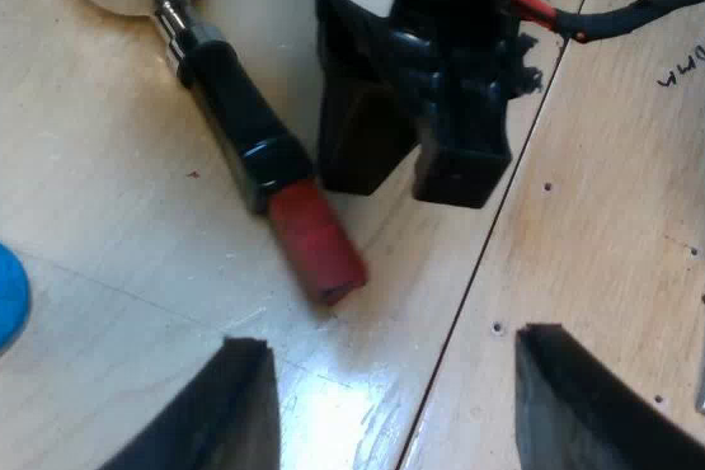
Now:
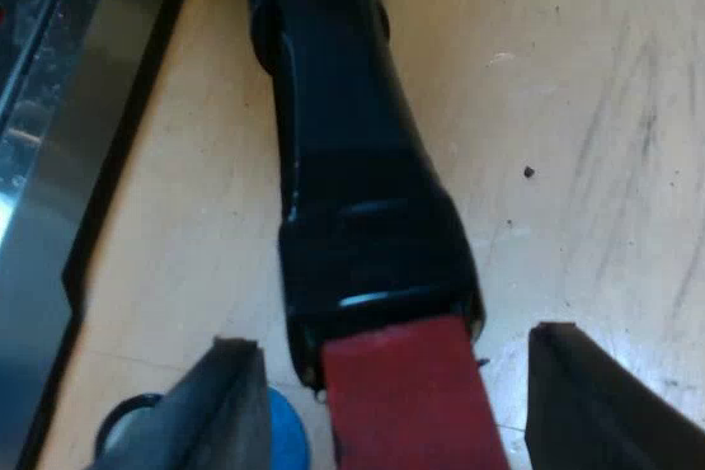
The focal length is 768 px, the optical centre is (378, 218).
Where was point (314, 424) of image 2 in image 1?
[40, 285]
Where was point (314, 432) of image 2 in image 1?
[39, 291]
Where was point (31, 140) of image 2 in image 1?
out of view
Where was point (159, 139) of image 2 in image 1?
out of view
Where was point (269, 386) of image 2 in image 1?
[9, 247]
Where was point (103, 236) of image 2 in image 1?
out of view
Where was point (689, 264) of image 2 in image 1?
[369, 233]
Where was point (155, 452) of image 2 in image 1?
on the gripper
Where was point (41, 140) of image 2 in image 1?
out of view
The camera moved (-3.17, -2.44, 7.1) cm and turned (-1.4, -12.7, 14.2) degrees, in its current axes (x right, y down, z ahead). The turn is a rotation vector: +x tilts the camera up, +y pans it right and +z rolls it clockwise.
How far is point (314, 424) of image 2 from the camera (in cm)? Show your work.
In image 1: (40, 285)
Lens distortion: small
Corrected for the turn = (40, 285) rotated by (1.4, 12.7, -14.2) degrees = (249, 318)
Shift in y = 318 - 424 = -106 px
Pixels from centre = 318 - 218 = 100 px
Depth = (focal length * move down - pixels from centre * move ahead) / shift = (768 * (-2.44) - 100 * 7.1) / (-106) = (-1873.92 - 710) / (-106) = -2583.92 / (-106) = 24.4 cm
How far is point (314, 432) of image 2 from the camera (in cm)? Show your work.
In image 1: (39, 291)
Lens distortion: small
Corrected for the turn = (39, 291) rotated by (1.4, 12.7, -14.2) degrees = (250, 323)
Shift in y = 323 - 432 = -109 px
Pixels from centre = 323 - 218 = 105 px
Depth = (focal length * move down - pixels from centre * move ahead) / shift = (768 * (-2.44) - 105 * 7.1) / (-109) = (-1873.92 - 745.5) / (-109) = -2619.42 / (-109) = 24.0 cm
